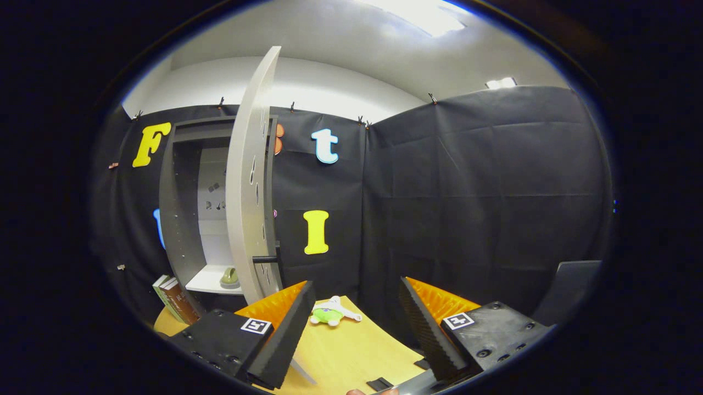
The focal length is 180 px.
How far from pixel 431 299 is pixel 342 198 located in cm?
127.9

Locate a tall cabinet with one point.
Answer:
(184,220)

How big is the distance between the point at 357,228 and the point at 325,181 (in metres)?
0.492

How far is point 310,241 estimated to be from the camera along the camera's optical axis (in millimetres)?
1204

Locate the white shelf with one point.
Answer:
(211, 283)

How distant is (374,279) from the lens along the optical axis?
129.6 cm

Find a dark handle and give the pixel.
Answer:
[267, 259]

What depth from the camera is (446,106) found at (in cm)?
81.5

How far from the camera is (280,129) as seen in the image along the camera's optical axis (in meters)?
1.100

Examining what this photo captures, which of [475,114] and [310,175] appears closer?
[475,114]

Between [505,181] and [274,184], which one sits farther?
[274,184]

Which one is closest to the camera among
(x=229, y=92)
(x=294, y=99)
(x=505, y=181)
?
(x=505, y=181)

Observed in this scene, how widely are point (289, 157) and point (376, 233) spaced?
88.8cm

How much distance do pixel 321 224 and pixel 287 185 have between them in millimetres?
388

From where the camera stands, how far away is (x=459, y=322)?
0.061 meters

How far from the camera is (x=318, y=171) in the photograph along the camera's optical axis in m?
1.267

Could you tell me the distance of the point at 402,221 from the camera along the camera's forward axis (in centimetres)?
111.2

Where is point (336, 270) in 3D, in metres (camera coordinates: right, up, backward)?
(-0.152, -0.586, -1.302)

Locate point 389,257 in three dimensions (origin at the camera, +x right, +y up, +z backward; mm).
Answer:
(233, -420, -1183)

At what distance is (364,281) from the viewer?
1377 millimetres

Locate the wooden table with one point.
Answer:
(351,351)
